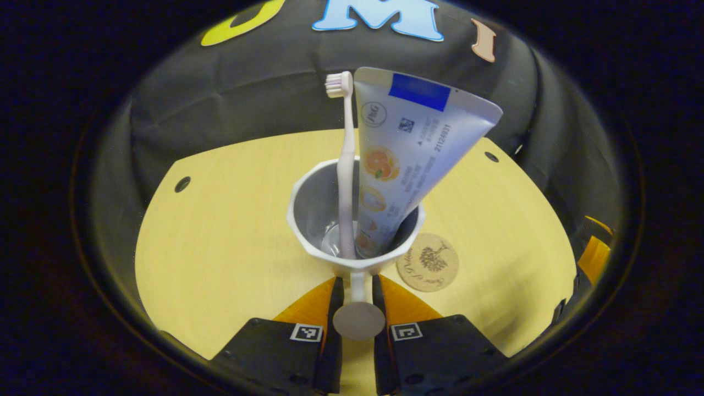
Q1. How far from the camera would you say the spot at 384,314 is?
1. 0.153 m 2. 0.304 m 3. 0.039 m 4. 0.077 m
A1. 4

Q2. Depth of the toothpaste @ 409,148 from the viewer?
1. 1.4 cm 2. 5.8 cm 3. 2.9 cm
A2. 2

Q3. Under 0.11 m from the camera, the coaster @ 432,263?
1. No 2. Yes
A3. 1

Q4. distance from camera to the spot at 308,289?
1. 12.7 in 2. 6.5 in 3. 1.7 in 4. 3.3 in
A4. 2

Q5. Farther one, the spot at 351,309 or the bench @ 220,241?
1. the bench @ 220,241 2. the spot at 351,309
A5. 1

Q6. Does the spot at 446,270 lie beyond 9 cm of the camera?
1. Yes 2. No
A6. 1

